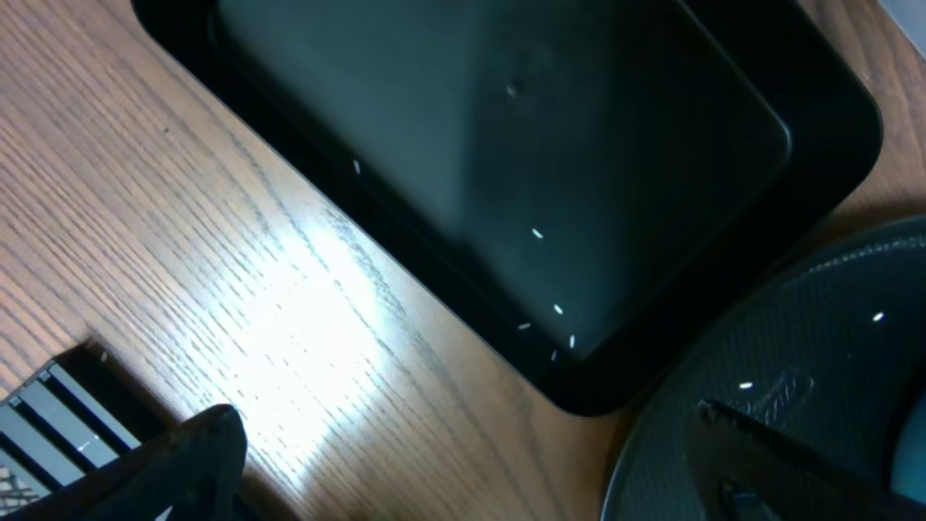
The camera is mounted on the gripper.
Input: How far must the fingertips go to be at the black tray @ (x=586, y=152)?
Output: 17.2 centimetres.
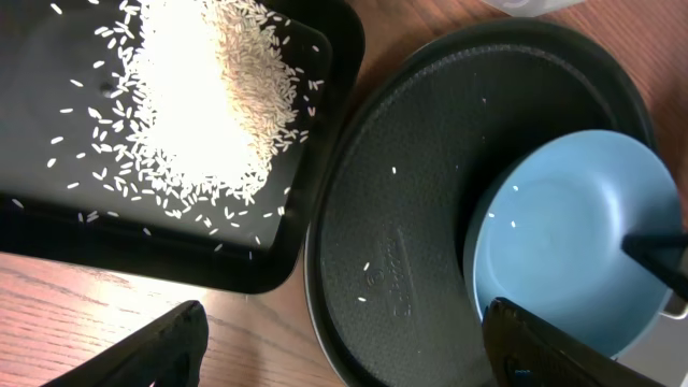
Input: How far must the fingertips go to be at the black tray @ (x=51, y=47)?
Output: 22.8 centimetres.
